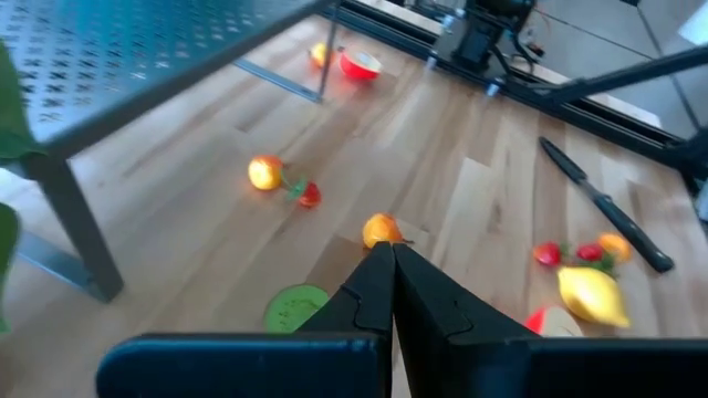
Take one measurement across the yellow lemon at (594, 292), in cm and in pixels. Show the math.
Actual span ≈ 4.3 cm
Opposite edges: (589, 321), (598, 271)
Apparent span = sqrt((598 - 589)^2 + (321 - 271)^2) = 51 px
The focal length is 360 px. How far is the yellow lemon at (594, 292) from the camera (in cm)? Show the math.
Depth = focal length * actual span / apparent span = 360 * 4.3 / 51 = 30.4 cm
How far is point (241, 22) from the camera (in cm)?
24.9
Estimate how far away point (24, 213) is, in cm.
26.2
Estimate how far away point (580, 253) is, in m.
0.345
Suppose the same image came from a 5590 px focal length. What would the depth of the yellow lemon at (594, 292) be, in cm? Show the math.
Depth = focal length * actual span / apparent span = 5590 * 4.3 / 51 = 471.3 cm
